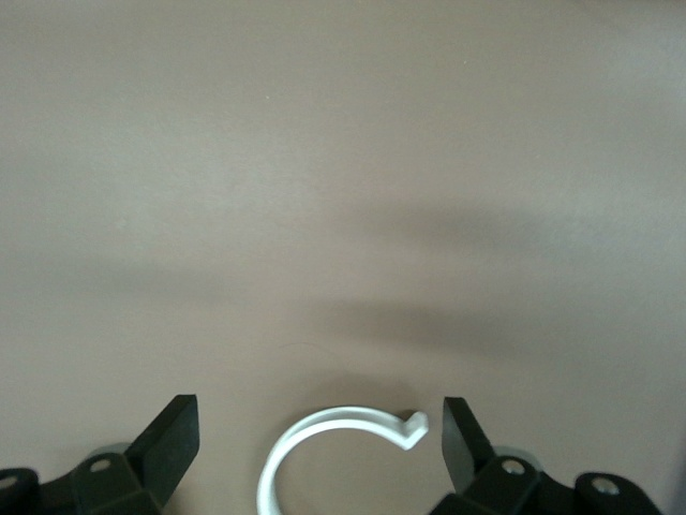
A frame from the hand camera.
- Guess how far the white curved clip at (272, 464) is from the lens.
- 363 millimeters
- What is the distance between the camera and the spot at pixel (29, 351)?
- 379 millimeters
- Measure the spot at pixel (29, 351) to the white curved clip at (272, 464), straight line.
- 247 millimeters
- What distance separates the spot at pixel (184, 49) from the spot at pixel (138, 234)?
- 160 millimeters
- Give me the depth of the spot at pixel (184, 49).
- 342 millimeters
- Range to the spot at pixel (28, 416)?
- 387 millimeters
